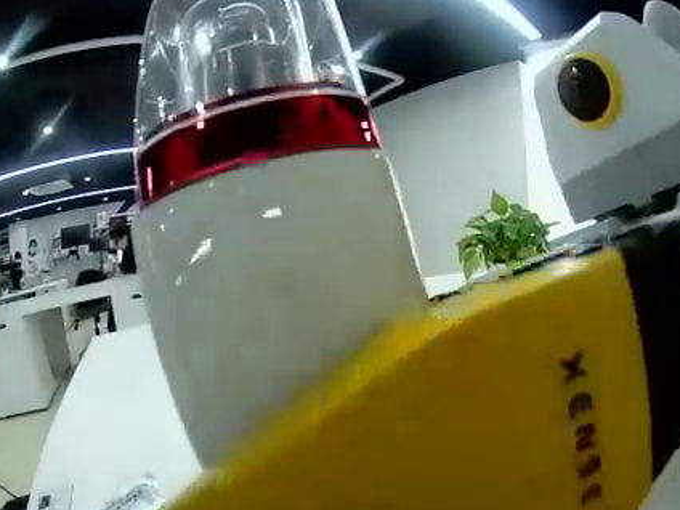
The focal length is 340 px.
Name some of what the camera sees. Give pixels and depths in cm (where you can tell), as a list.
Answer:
- potted plant (505, 236): 103.6 cm
- white table (98, 409)
- white bottle (278, 279): 3.6 cm

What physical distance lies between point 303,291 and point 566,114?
109 millimetres

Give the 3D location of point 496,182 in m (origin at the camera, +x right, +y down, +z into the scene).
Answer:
(1.260, -0.647, 2.559)

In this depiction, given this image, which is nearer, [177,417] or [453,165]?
[177,417]

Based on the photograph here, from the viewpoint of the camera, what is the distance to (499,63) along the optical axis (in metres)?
2.456

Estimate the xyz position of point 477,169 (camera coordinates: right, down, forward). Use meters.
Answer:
(1.147, -0.778, 2.703)

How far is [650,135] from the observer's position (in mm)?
61

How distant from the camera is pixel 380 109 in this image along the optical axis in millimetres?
3625

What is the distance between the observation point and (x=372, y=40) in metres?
2.648

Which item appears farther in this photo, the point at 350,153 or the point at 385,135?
the point at 385,135

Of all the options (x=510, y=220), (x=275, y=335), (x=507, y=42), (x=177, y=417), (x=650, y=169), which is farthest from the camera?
(x=507, y=42)

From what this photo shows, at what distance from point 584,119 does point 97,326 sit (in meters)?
3.771

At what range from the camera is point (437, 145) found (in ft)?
9.953

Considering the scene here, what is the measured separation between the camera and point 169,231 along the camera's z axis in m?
0.038

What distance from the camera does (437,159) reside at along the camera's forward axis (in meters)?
3.044

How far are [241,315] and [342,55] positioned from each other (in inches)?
1.74

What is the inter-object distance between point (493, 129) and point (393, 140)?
1.170 metres

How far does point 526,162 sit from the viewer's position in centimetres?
233.1
